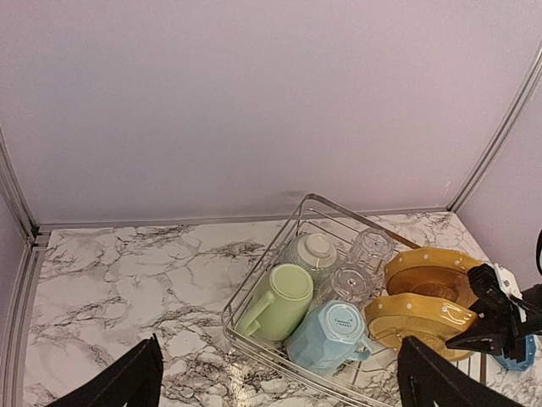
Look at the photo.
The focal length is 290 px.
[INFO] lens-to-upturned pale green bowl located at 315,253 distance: 0.466 m
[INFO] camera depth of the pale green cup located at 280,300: 0.339 m
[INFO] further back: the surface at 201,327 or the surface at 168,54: the surface at 201,327
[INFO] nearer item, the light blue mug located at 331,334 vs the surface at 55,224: the light blue mug located at 331,334
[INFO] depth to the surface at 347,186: 0.640 m
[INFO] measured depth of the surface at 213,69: 0.385 m
